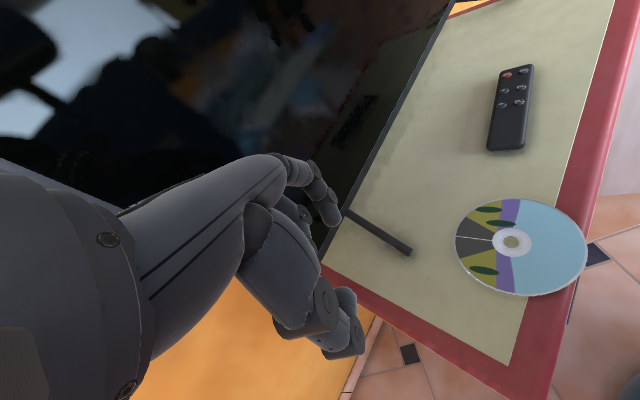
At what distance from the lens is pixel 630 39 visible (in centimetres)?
31.6

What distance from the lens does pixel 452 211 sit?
1.111ft

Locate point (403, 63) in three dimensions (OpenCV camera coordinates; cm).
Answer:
(14.7, -24.1, 41.9)

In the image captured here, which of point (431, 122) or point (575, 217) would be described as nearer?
point (575, 217)

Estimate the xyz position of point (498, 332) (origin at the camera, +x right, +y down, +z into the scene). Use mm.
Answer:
(186, 138, 247)

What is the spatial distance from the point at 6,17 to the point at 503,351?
1.536 feet

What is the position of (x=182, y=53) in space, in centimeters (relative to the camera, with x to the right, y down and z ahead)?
(-11.9, -12.7, 20.7)

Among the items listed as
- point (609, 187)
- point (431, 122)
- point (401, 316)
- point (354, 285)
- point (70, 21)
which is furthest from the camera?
point (609, 187)

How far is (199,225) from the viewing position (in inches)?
2.58

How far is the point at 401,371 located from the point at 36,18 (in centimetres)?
124.2

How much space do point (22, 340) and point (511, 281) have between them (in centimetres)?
34.5

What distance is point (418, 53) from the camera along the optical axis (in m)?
0.445

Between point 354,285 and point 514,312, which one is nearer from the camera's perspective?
point 514,312

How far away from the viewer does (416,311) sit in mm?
302

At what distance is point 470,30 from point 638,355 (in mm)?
974

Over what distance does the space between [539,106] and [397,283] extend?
0.324 metres

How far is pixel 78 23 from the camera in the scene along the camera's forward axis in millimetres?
165

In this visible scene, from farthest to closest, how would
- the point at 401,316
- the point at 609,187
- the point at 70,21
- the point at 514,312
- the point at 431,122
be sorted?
the point at 609,187 > the point at 431,122 > the point at 401,316 > the point at 514,312 > the point at 70,21

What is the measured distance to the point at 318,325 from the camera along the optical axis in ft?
0.315

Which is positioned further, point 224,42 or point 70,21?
point 224,42

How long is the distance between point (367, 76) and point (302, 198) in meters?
0.215

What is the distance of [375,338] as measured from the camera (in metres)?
1.071

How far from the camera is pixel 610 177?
692 mm
